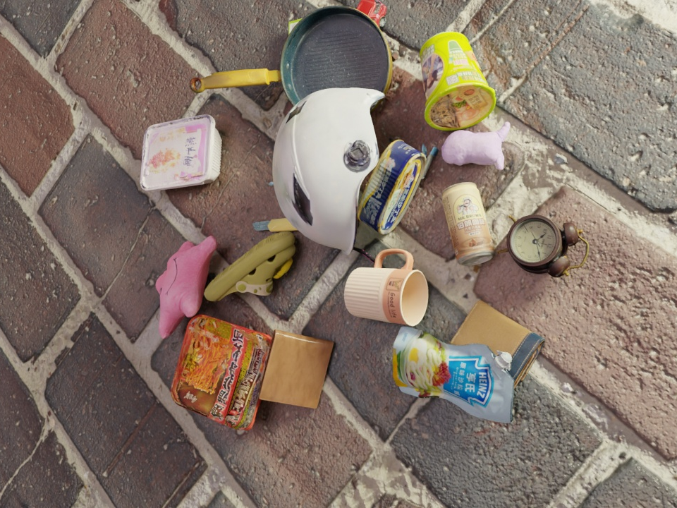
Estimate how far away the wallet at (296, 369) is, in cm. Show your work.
Opposite edges: (305, 336), (288, 404)
True size ≈ 11.5 cm
Apparent size = √((305 − 288)² + (404 − 336)²) = 70 px
Focal length ≈ 650 px
Distance = focal length × true size ÷ apparent size = 650 × 11.5 ÷ 70 = 106.8 cm
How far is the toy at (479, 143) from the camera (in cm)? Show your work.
Opposite edges: (440, 149), (502, 149)
True size ≈ 9.6 cm
Apparent size = 502 − 440 = 62 px
Distance = focal length × true size ÷ apparent size = 650 × 9.6 ÷ 62 = 100.6 cm
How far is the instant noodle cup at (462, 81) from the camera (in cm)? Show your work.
Opposite edges: (453, 31), (453, 131)
True size ≈ 15.5 cm
Apparent size = 131 − 31 = 100 px
Distance = focal length × true size ÷ apparent size = 650 × 15.5 ÷ 100 = 100.8 cm
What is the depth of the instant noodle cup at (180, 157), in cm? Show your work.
Opposite edges: (141, 153), (221, 153)
True size ≈ 15.6 cm
Apparent size = 221 − 141 = 80 px
Distance = focal length × true size ÷ apparent size = 650 × 15.6 ÷ 80 = 126.8 cm
